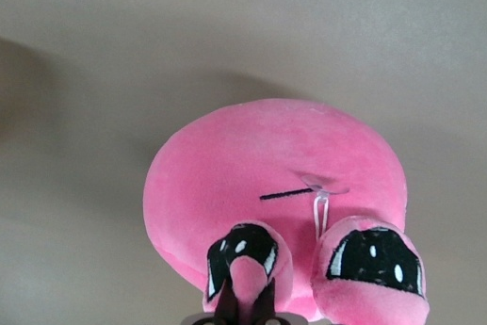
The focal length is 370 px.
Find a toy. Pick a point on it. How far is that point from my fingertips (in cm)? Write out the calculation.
Where the fingertips would meet: pixel (249, 296), depth ≈ 16.4 cm
Toy: pixel (284, 190), depth ≈ 20.2 cm
Ahead = object depth − fingertip depth = 20.2 − 16.4 = 3.8 cm
Right of the fingertips ≈ 1.7 cm
Down from the fingertips ≈ -4.5 cm
Straight-line distance = √(ahead² + right² + down²) = √(3.8² + 1.7² + (-4.5)²) = 6.1 cm
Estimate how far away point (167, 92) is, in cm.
44.5
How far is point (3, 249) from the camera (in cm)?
55.0
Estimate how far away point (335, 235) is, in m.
0.181
